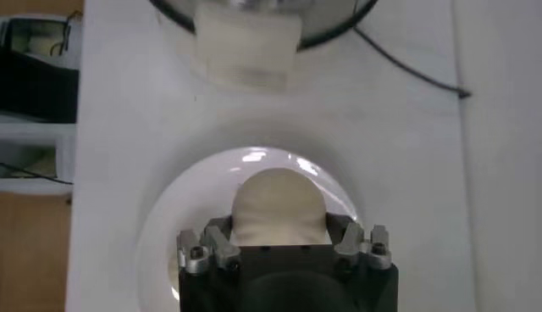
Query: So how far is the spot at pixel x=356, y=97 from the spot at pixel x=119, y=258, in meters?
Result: 0.421
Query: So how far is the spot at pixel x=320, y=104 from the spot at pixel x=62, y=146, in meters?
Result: 0.827
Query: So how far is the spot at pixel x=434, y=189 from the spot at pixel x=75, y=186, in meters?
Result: 0.538
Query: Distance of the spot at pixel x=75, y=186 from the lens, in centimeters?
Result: 37.8
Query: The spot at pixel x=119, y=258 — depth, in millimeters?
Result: 375
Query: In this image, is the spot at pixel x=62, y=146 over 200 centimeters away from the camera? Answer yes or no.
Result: no
